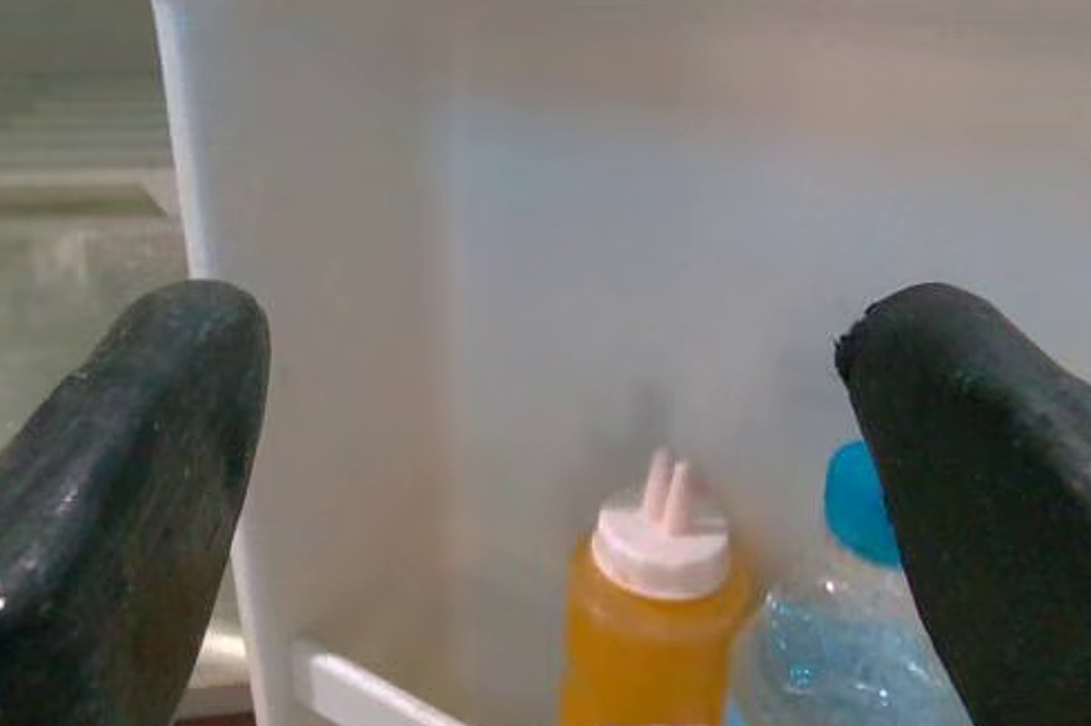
Can I get the width of the cap at 662,540 (meters)?
about 0.032 m
